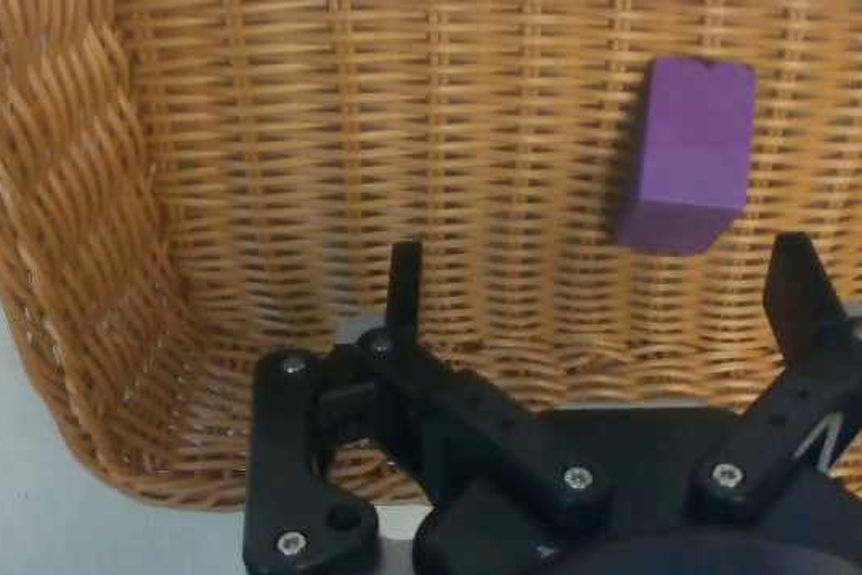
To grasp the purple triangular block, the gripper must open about 3.3 centimeters.
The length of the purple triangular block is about 6.0 centimeters.
